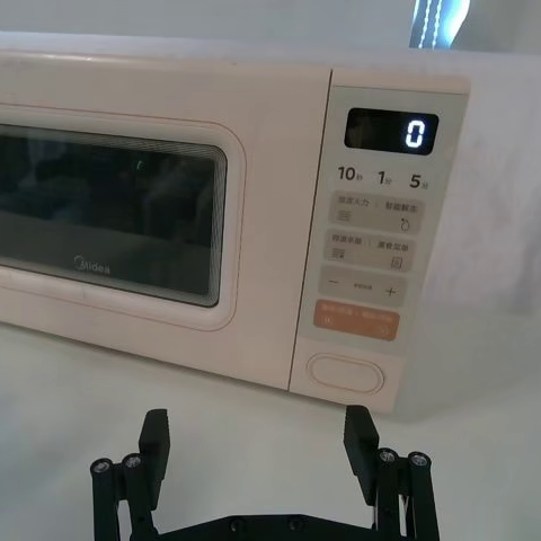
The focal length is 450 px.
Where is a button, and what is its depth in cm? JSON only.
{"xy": [346, 372], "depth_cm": 33.1}
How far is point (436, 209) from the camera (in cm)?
27.4
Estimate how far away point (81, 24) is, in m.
0.770
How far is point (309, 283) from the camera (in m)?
0.314
